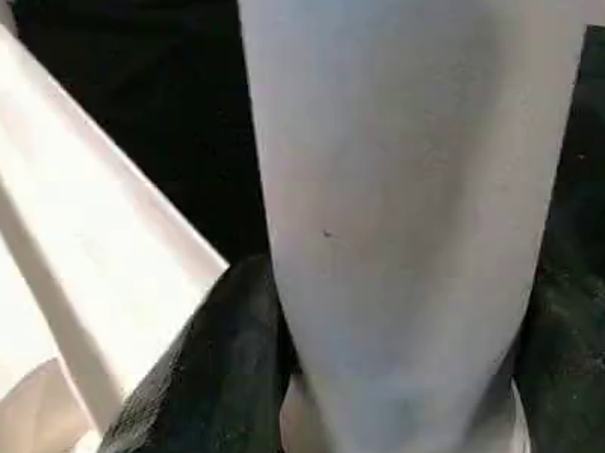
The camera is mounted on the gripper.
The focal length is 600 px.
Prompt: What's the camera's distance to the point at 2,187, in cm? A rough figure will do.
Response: Looks like 26 cm.

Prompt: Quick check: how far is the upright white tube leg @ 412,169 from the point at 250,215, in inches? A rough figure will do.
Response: About 8 in, straight-line.

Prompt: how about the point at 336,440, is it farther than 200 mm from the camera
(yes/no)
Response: no

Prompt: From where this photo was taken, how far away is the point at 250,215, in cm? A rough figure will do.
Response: Somewhere near 27 cm.

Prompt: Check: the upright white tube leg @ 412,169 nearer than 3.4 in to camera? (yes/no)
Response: yes

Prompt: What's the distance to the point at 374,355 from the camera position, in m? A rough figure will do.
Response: That's 0.07 m.

